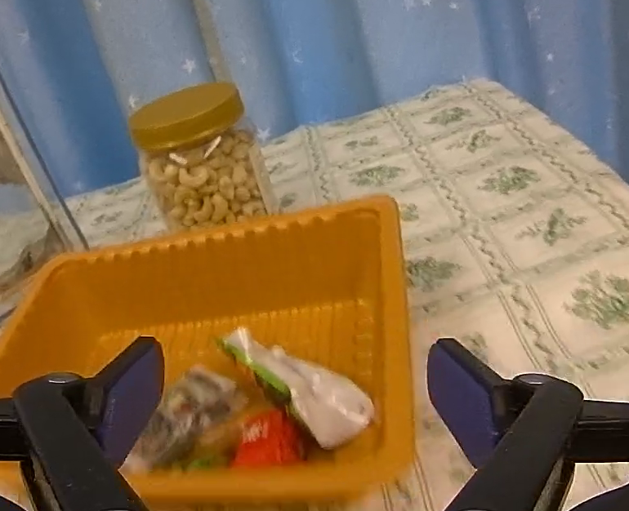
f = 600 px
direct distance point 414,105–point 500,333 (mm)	411
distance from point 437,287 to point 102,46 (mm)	506
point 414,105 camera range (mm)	709
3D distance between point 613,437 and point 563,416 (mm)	12
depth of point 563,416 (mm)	82
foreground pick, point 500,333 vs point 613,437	point 613,437
